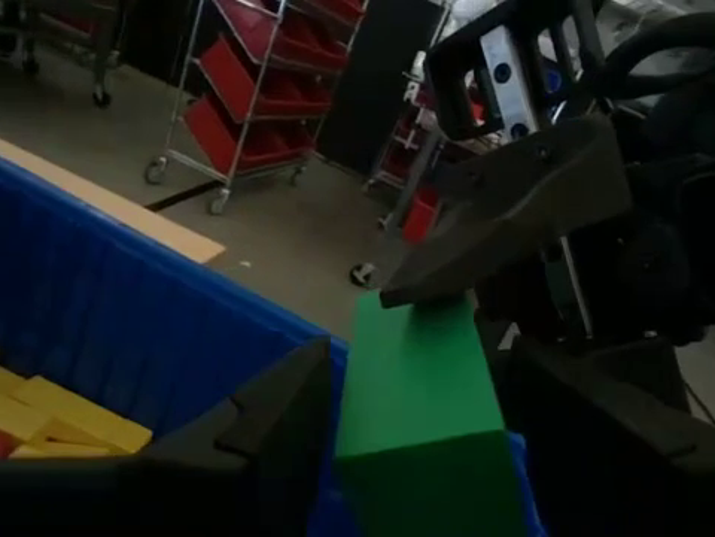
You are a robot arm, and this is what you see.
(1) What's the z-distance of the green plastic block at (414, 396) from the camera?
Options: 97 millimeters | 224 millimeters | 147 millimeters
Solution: 97 millimeters
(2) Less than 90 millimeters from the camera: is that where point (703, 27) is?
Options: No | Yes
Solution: No
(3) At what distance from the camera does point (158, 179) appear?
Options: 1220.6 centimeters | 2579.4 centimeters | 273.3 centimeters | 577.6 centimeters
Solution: 273.3 centimeters
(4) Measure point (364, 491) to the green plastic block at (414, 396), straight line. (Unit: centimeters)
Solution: 2.0 centimeters
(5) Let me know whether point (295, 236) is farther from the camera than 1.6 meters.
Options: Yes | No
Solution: Yes
